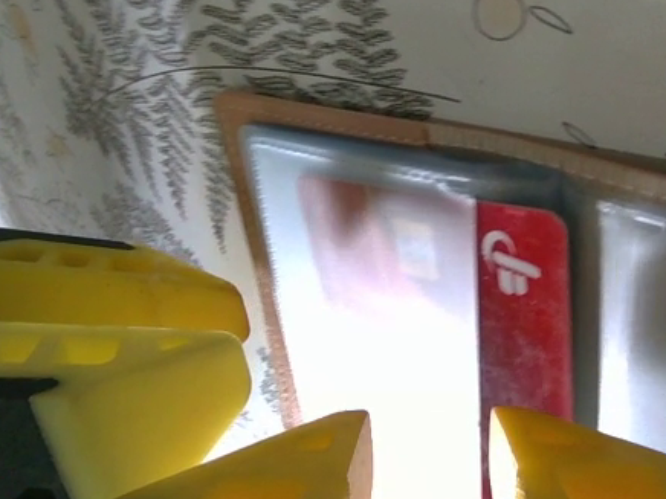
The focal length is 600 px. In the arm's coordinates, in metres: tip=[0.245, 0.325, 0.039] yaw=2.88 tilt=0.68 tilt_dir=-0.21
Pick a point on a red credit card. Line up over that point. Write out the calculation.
Red credit card: pixel (521, 304)
Where the gripper would land: (499, 368)
Error right in the image ≈ 0.003 m
Error up in the image ≈ 0.015 m
Image right, in the arm's axes = (cos(yaw), sin(yaw)) = (cos(2.88), sin(2.88)) = (-0.966, 0.259)
Image up, in the arm's axes = (-sin(yaw), cos(yaw)) = (-0.259, -0.966)
Move = error right * image right + error up * image up = 0.003 * (-0.966, 0.259) + 0.015 * (-0.259, -0.966) = (-0.007, -0.014) m
New position = tip + move = (0.245, 0.325) + (-0.007, -0.014) = (0.238, 0.311) m
Distance to move = sqrt((-0.007)^2 + (-0.014)^2) = 0.016 m
Lined up before the move (within 0.02 m)? 0.016 < 0.02, so yes
